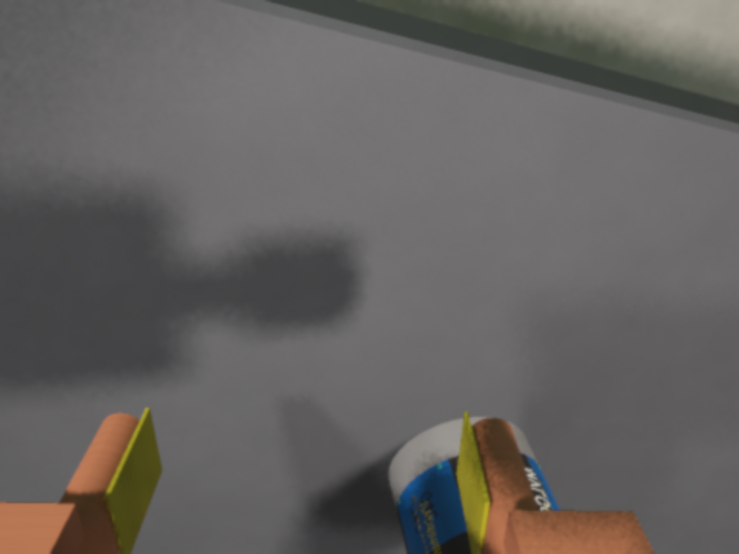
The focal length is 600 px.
How far off is the spot at pixel (120,360) from whoever took this picture (metres)?
0.179 metres
Which object, the spot at pixel (270,60) or the spot at pixel (80,357), has more distance to the camera?
the spot at pixel (80,357)
Check if the spot at pixel (602,54) is closer to camera than the spot at pixel (341,354).
no
At what distance from the camera does the spot at pixel (599,174) appear (metres)?
0.170 metres
Tell me the distance from the viewpoint to the spot at pixel (696,97). Give it in metres.
0.186 metres
What's the as-the-crow-flies distance from the spot at pixel (599,174) to the spot at pixel (341,354) (metres)?
0.095 metres
How far is the spot at pixel (270,60) to the spot at pixel (602,54) (metres)?
1.020 metres
Give an estimate of the distance between the spot at pixel (120,360) and the spot at pixel (80,357). Give it in metres.
0.011 metres
